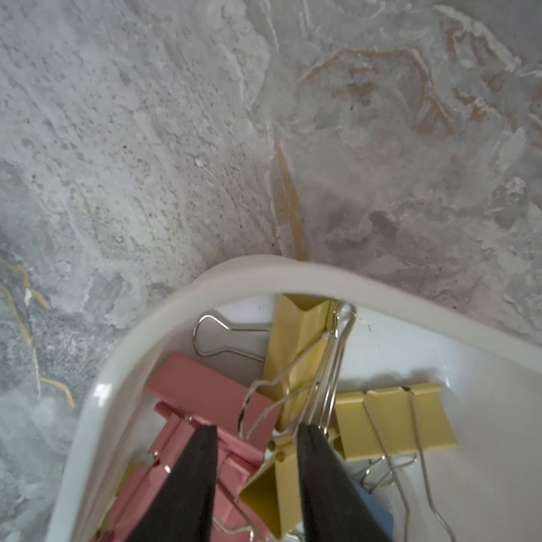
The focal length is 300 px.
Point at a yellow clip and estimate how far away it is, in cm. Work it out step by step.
Location: (390, 405)
Edges: (338, 428), (445, 414)
Span in the image = √((445 - 338)² + (428 - 414)²) = 108 px
Actual span ≈ 5.0 cm
Distance = focal length × actual span / span in the image = 300 × 5.0 / 108 = 13.9 cm
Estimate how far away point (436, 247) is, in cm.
13.3
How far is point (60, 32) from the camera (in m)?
0.104
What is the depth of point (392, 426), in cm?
13.4
